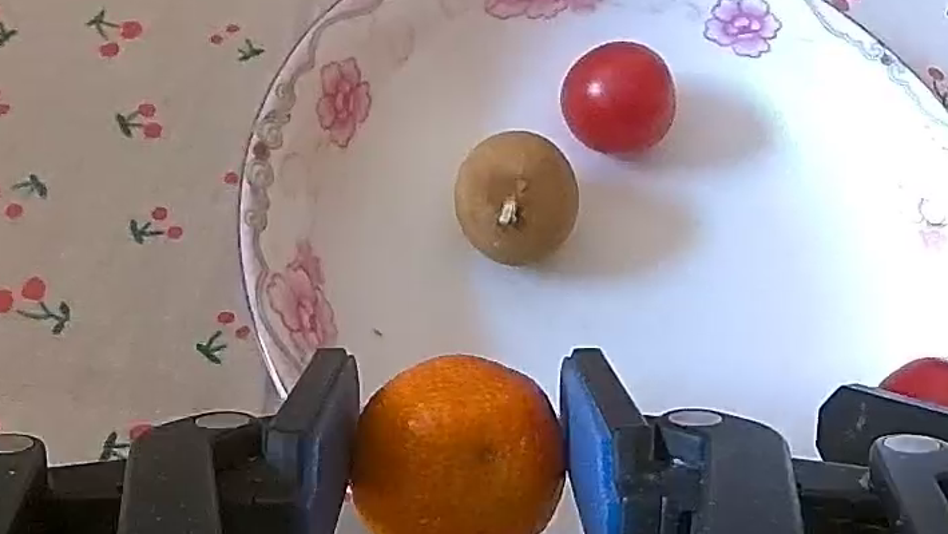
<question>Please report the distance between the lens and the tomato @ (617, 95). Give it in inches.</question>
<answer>The camera is 9.5 in from the tomato @ (617, 95).</answer>
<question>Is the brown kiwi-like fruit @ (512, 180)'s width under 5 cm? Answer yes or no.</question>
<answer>yes</answer>
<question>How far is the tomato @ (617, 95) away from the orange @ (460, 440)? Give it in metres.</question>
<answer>They're about 0.125 m apart.</answer>
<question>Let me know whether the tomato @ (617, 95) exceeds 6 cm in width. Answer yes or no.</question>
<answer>no</answer>
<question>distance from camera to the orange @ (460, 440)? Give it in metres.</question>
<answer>Roughly 0.134 m from the viewpoint.</answer>
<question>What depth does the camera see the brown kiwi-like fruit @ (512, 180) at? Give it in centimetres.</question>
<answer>Depth: 21.8 cm.</answer>
